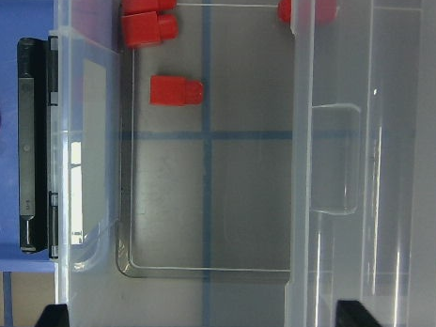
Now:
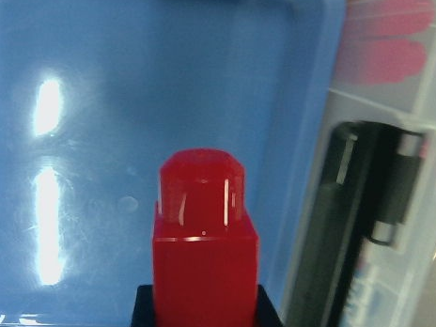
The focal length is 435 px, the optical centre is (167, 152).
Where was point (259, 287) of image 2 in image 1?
on the gripper
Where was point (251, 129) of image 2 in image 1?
hidden
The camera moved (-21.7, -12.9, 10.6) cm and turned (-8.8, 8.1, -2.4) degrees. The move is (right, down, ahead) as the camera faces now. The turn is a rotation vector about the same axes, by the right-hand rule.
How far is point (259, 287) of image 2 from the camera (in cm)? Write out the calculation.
Match in image 1: it moves with the camera, so can't triangulate
Depth by eye ≈ 15.3 cm
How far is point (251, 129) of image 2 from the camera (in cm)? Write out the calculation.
Match in image 1: hidden, so can't triangulate
Depth by eye ≈ 35.0 cm
